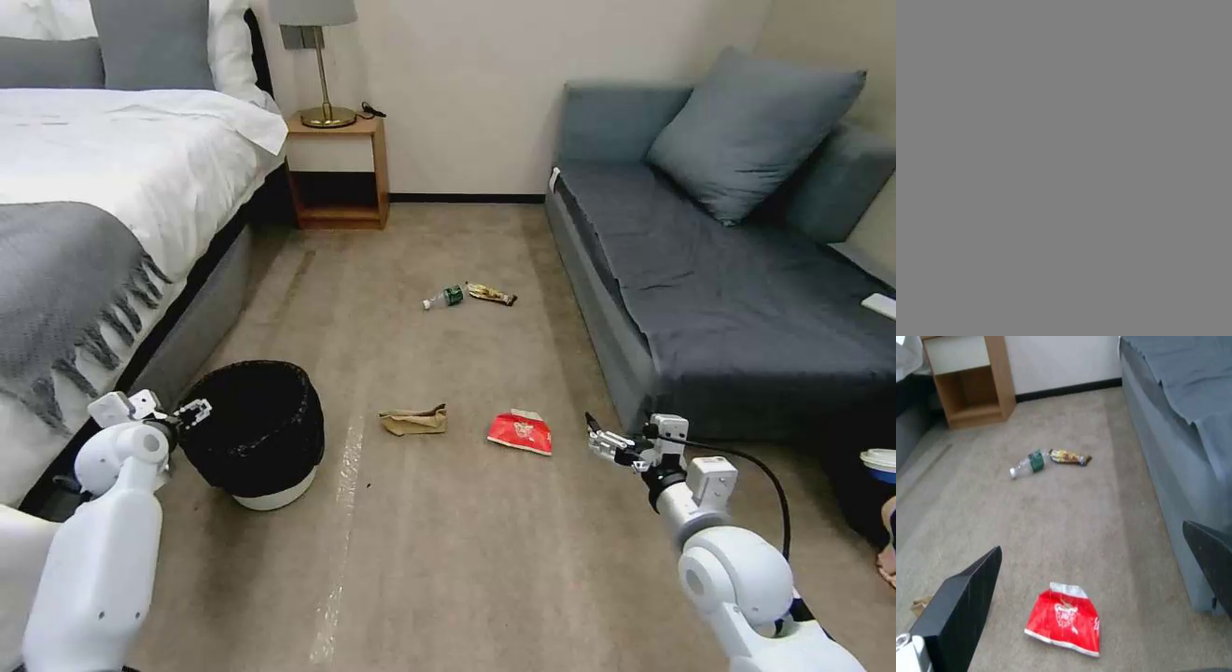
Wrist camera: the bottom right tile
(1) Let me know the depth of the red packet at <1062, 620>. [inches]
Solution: 19.3 in
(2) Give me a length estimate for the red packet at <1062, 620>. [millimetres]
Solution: 150 mm
